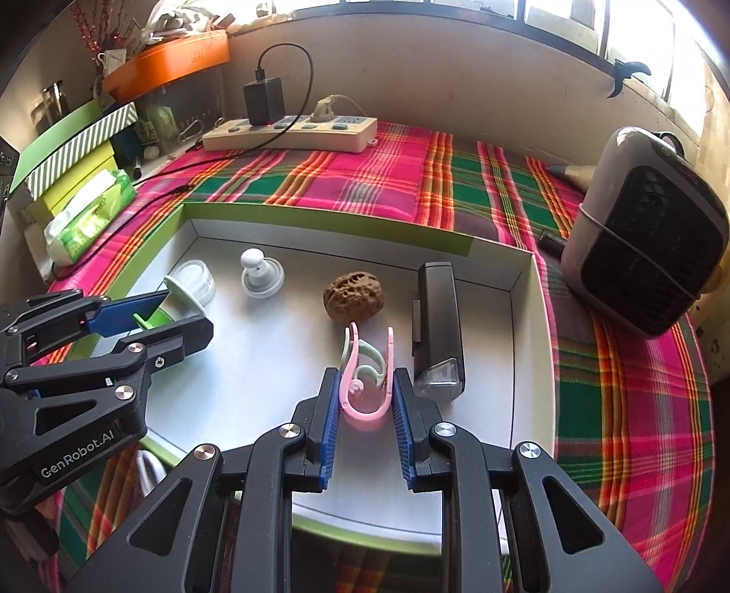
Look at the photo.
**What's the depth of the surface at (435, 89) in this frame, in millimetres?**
320 mm

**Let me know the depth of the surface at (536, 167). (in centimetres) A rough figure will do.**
30 cm

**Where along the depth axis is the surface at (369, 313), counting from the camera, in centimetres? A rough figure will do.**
14 cm

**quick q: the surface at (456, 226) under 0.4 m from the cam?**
yep

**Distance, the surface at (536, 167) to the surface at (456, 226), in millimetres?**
236 mm

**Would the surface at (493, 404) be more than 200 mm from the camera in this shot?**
nope

